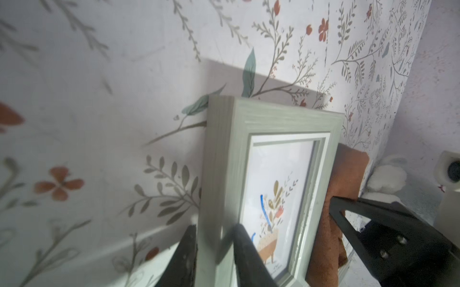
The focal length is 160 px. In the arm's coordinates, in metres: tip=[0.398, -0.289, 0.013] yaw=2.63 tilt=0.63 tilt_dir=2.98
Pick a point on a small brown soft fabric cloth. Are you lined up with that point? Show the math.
Small brown soft fabric cloth: pixel (328, 259)
Going straight down, the gripper lands at: (219, 232)
Error right in the picture ~ 0.133 m
Error up in the picture ~ -0.090 m
Picture right, in the arm's axes = (cos(yaw), sin(yaw)) = (cos(2.63), sin(2.63)) = (-0.872, 0.490)
Picture up, in the arm's axes = (-sin(yaw), cos(yaw)) = (-0.490, -0.872)
Move = error right * picture right + error up * picture up = 0.133 * (-0.872, 0.490) + (-0.090) * (-0.490, -0.872) = (-0.072, 0.144) m
Target = tip + move = (0.398, -0.289) + (-0.072, 0.144) = (0.326, -0.145) m
Length of the move = sqrt((-0.072)**2 + 0.144**2) = 0.161 m
Lined up (within 0.02 m)? 0.161 >= 0.02, so no
